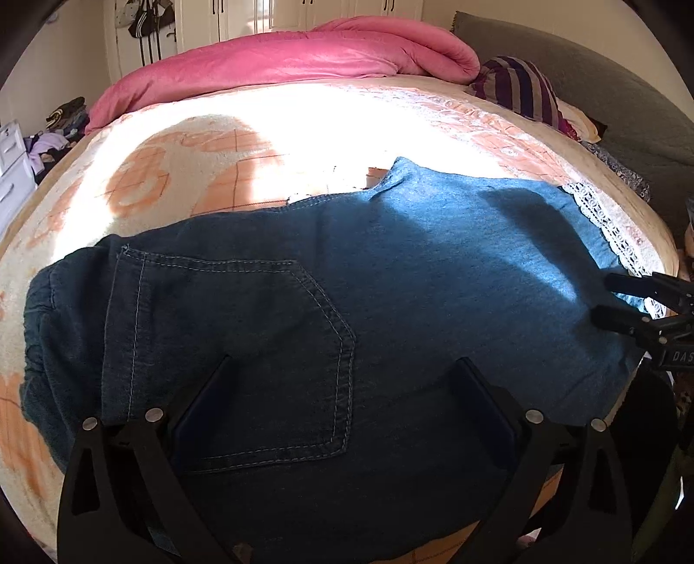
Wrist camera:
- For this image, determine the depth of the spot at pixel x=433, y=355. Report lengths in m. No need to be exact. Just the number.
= 0.11
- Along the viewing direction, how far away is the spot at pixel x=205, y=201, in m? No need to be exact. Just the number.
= 0.19
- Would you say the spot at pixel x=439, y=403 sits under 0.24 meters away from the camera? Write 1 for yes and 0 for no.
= 1
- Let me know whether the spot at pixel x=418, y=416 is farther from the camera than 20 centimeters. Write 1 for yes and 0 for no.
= 0
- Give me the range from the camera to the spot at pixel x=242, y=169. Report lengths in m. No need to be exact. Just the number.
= 0.22
